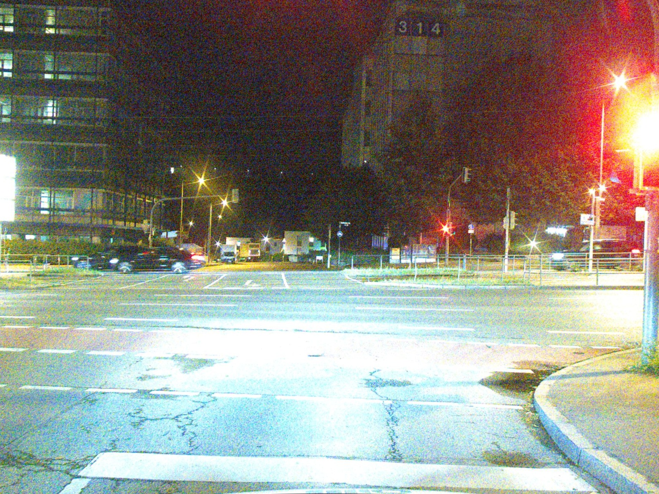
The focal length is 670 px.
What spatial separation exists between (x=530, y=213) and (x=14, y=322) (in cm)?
4794

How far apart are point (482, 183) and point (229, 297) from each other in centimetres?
3715

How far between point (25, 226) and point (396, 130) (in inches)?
1315

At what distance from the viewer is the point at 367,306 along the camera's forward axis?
681 inches

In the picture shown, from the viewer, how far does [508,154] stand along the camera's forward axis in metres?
52.7

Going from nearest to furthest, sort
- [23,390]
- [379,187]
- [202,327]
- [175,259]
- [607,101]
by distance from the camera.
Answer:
[23,390] < [202,327] < [175,259] < [607,101] < [379,187]

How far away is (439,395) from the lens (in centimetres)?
729

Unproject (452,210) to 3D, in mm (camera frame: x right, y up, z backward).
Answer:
(9516, 2691, -51613)

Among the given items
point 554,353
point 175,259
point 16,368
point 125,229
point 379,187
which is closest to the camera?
point 16,368

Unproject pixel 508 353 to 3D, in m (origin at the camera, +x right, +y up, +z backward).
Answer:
(2.79, -1.58, -10.42)

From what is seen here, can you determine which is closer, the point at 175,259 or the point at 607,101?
the point at 175,259

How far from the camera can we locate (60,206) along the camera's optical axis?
66262 mm

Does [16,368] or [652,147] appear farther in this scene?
[652,147]

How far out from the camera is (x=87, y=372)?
7.87 metres

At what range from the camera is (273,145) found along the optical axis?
27.6 meters

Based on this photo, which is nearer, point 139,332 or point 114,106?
point 139,332

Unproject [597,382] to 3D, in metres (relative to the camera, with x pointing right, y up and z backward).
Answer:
(3.22, -1.55, -8.02)

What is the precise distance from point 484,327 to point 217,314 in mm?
5803

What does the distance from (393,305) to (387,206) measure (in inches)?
1666

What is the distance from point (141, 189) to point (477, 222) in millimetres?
33678

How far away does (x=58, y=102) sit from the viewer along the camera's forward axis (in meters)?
58.6

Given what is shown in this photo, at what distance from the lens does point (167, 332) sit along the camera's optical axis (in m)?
11.6

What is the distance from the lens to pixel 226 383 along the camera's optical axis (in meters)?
7.56
